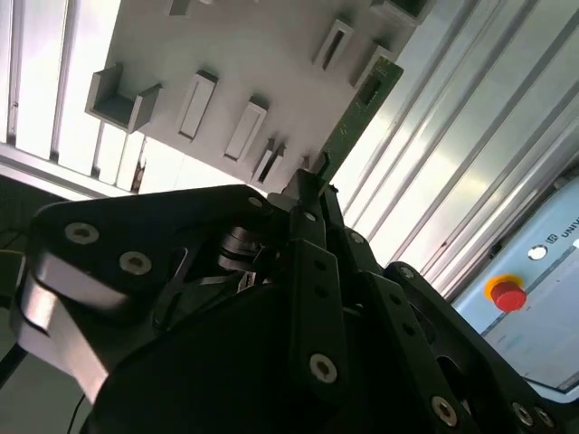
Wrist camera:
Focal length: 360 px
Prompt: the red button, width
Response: 3.1 cm

